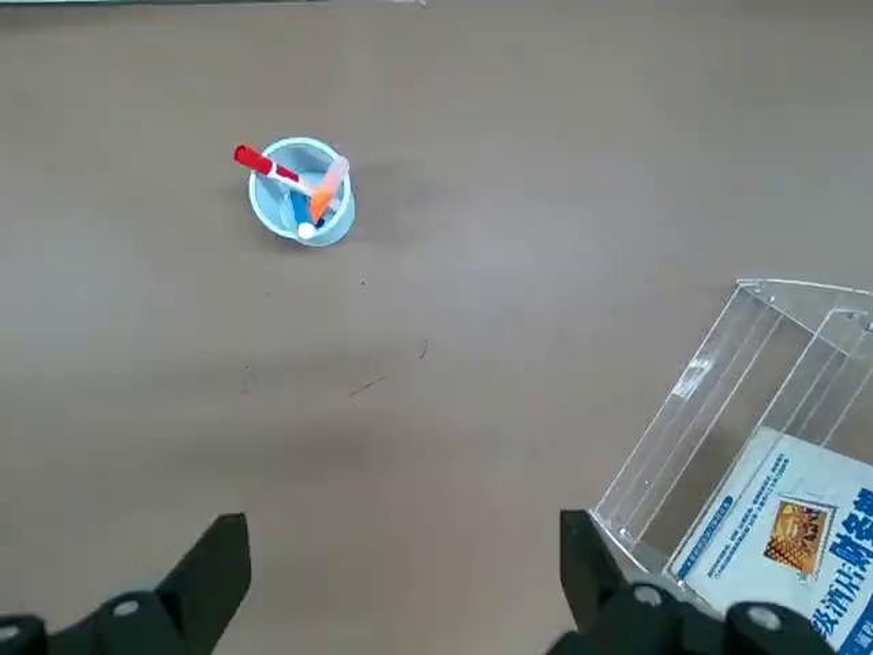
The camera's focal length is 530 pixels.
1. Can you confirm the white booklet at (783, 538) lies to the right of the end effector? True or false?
true
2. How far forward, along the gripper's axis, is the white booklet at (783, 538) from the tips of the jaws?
27.1cm
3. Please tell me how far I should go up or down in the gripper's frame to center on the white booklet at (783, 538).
down 15.3cm
